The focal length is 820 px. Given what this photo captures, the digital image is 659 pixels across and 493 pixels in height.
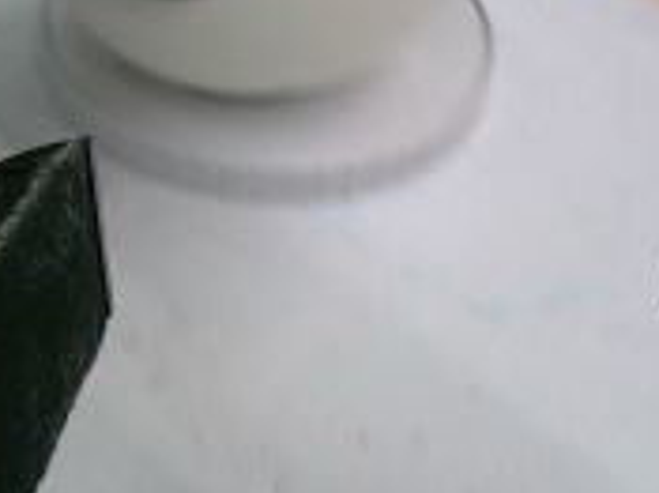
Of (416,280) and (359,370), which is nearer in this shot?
(359,370)

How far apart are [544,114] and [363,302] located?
116 millimetres

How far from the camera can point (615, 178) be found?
0.286 metres

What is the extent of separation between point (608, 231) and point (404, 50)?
0.317 ft

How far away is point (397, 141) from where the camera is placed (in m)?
0.267

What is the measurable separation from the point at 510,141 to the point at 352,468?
140mm

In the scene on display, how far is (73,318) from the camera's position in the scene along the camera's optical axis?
98 millimetres

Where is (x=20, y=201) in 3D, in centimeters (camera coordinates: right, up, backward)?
(-3.3, 0.5, -8.8)

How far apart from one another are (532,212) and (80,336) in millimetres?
198

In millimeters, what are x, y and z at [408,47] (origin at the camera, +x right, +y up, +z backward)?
(29, 73, -299)

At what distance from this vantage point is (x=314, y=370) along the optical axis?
22.3 cm

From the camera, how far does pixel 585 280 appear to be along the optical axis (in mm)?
255

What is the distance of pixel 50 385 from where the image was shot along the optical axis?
0.092 m

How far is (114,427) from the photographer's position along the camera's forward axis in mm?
206

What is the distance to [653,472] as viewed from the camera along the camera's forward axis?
21.5cm

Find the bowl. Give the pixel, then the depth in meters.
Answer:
(280, 9), 0.213 meters

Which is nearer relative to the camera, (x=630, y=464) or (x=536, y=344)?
(x=630, y=464)

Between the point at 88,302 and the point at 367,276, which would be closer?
the point at 88,302
